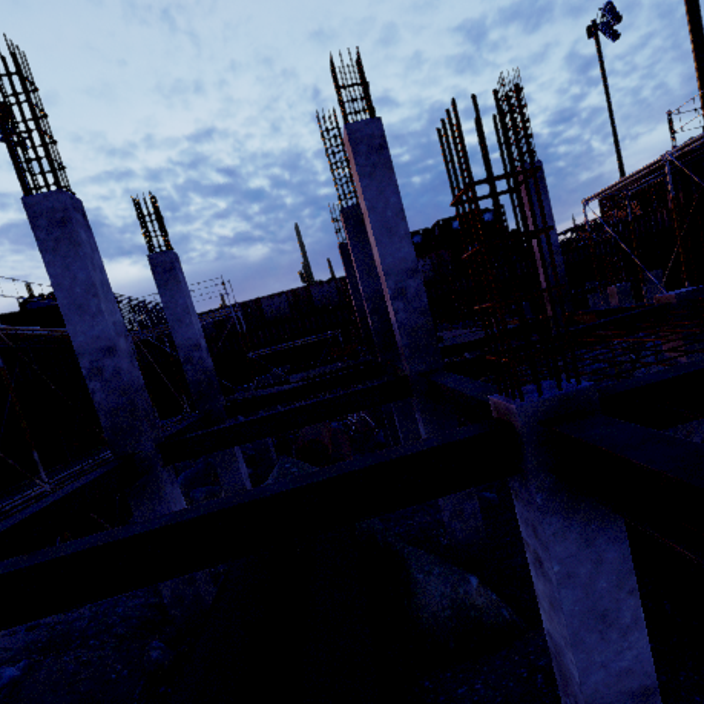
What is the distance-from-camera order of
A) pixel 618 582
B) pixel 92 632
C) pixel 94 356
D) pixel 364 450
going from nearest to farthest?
pixel 618 582 < pixel 94 356 < pixel 92 632 < pixel 364 450

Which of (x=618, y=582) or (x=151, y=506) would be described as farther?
(x=151, y=506)

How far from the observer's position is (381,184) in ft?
27.0

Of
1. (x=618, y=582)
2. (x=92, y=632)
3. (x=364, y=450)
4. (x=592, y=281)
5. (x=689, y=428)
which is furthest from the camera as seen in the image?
(x=592, y=281)

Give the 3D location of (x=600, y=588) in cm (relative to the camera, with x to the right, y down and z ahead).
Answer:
(185, 176, 336)

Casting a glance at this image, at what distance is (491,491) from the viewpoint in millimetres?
13650

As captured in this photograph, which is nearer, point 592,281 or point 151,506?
point 151,506

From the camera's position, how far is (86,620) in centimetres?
1017

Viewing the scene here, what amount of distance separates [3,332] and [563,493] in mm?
13732

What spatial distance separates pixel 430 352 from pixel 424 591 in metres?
4.10

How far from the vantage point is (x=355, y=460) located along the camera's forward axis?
3660 millimetres

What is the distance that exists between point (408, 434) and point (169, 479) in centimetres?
675

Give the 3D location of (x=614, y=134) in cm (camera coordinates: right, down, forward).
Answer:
(1571, -1284, 2919)

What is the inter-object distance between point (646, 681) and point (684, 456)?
8.45 ft

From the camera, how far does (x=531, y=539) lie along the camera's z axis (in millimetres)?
3698

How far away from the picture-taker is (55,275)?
26.6 feet

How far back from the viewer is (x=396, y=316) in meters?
8.28

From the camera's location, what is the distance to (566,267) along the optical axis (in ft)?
139

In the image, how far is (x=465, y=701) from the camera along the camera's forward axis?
19.7 feet

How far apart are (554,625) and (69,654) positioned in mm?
8891

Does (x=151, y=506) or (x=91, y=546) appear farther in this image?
(x=151, y=506)

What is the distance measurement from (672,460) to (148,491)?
798 centimetres

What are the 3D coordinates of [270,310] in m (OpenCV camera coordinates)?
(-6.25, -3.08, 40.14)
